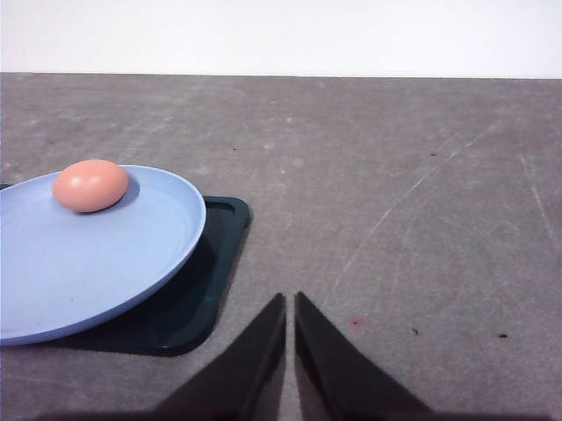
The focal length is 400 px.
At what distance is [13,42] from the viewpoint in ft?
2.31

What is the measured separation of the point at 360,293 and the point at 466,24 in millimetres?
543

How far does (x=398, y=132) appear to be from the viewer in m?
0.49

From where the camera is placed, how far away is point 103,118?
547 millimetres

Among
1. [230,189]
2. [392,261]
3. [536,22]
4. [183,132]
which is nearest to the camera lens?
[392,261]

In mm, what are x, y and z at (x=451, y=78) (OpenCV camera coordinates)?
(274, -221, 672)

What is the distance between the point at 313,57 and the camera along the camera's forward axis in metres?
0.68

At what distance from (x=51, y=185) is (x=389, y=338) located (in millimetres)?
311

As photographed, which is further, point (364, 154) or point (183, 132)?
point (183, 132)

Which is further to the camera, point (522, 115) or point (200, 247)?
point (522, 115)

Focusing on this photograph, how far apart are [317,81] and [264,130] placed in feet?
0.71

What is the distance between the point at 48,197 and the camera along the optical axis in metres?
0.35

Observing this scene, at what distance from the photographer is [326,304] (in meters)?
0.27

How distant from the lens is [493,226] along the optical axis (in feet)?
1.11

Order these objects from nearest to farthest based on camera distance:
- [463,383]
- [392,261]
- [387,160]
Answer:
[463,383] → [392,261] → [387,160]

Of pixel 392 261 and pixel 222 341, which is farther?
pixel 392 261

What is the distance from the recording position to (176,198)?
1.137ft

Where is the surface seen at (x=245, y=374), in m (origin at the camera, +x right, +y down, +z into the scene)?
(-0.008, 0.032, 0.076)

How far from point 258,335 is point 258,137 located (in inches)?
16.40

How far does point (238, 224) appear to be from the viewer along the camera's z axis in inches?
13.08

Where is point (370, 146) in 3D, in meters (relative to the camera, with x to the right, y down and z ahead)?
(0.096, -0.075, 0.466)

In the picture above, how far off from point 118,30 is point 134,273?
0.56 metres

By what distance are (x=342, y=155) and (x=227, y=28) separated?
359 mm
